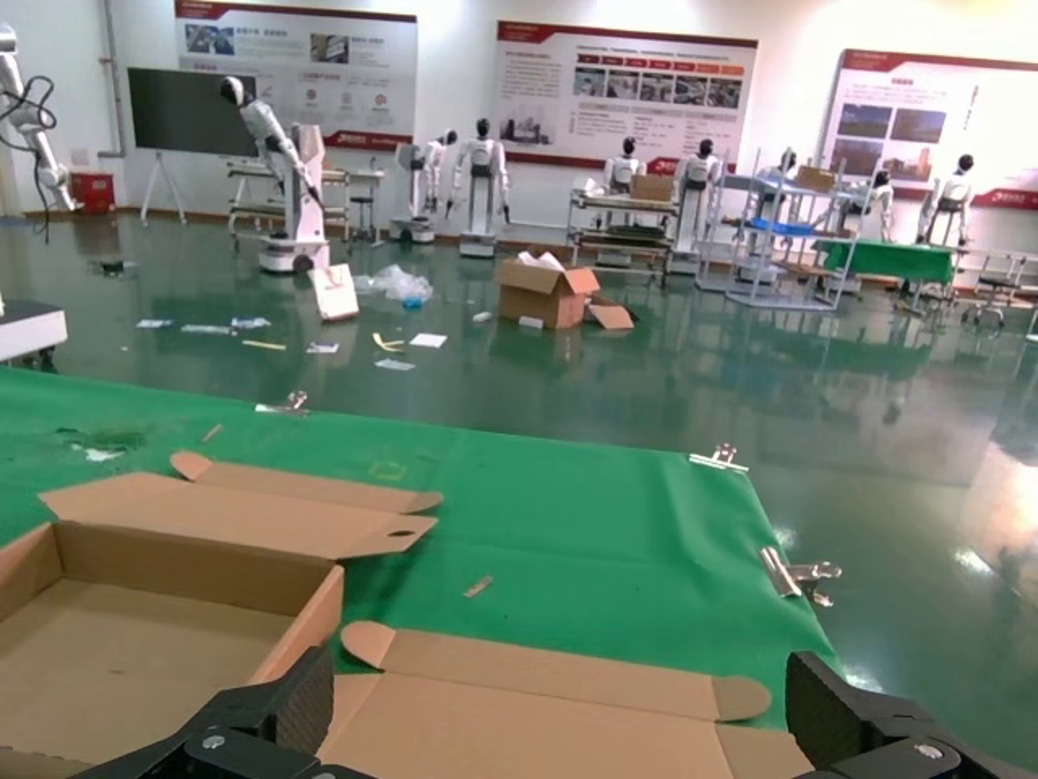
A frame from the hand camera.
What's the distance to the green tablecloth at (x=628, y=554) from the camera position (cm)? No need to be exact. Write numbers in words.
sixty-four centimetres
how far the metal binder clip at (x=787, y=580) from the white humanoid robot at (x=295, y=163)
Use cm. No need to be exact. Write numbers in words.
four hundred ninety-six centimetres
